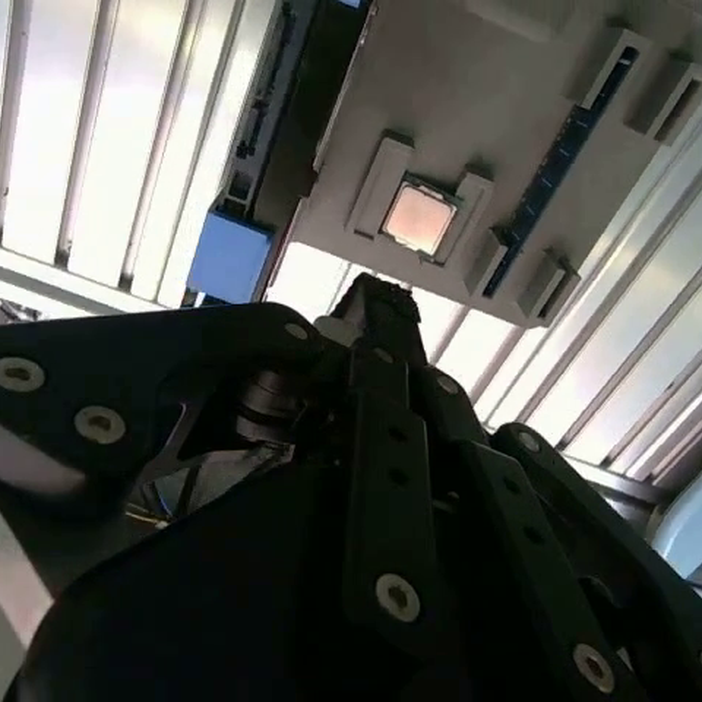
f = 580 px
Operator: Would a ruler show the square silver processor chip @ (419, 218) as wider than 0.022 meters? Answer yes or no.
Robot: Yes.
